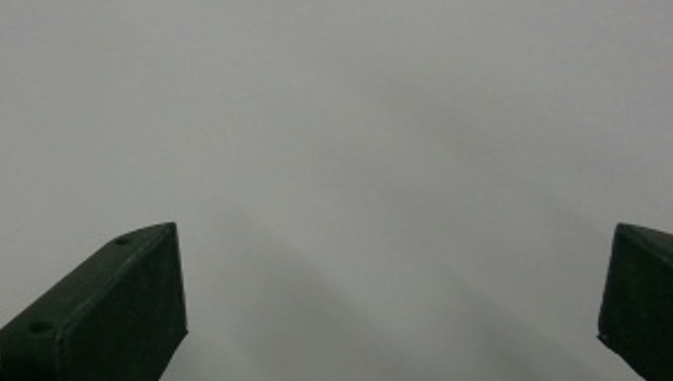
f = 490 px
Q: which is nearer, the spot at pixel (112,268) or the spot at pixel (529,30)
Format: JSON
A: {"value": "spot at pixel (112,268)"}
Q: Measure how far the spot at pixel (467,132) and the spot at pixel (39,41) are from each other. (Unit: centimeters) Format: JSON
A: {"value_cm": 14.3}
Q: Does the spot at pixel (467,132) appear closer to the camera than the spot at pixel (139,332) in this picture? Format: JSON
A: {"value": false}
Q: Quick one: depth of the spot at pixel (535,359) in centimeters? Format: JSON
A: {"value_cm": 11.9}
